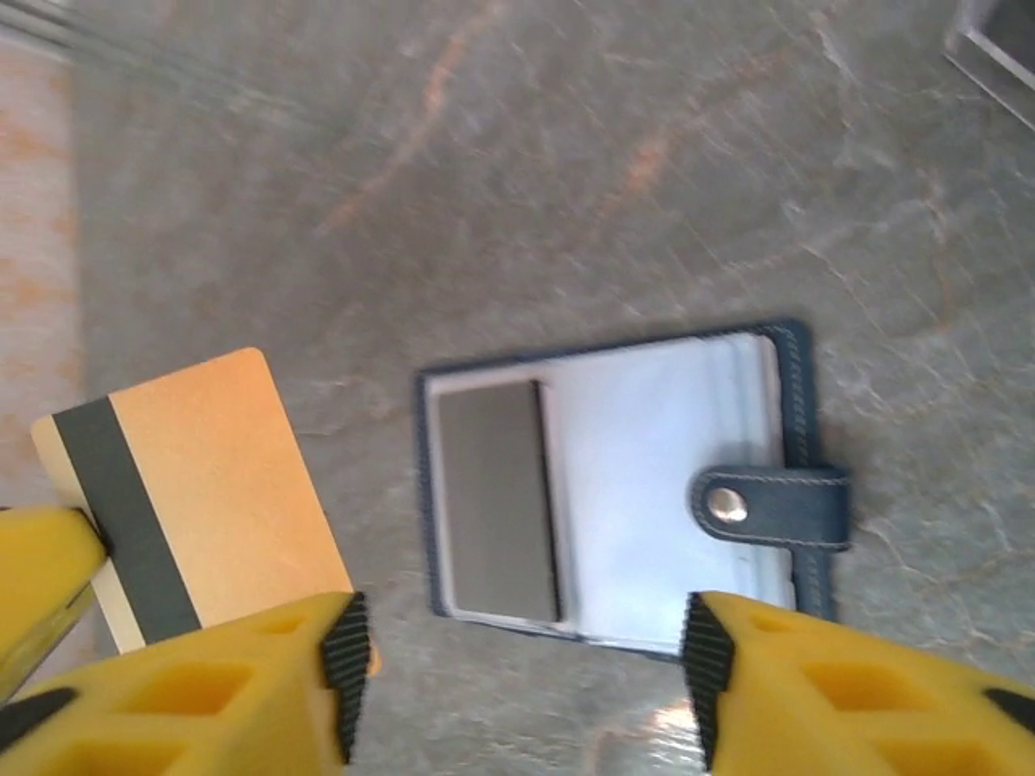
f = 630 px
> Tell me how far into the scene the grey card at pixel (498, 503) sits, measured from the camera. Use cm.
23.4 centimetres.
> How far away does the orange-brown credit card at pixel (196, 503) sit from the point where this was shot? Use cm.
14.4 centimetres.
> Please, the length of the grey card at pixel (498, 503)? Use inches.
3.3 inches.
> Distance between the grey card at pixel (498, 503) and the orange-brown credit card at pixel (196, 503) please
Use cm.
11.3 centimetres.
